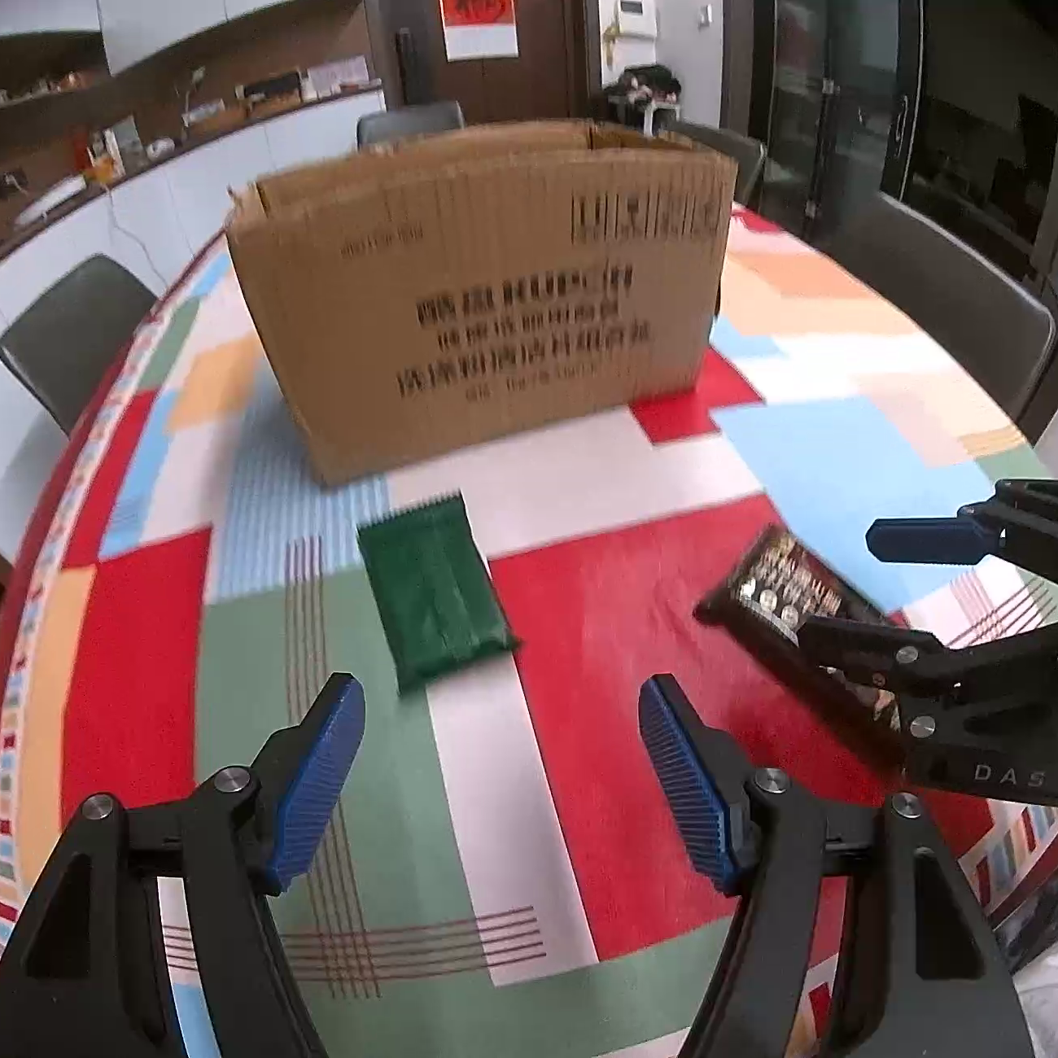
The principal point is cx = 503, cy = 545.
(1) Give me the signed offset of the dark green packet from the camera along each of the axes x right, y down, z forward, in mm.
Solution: (-27, 20, 206)
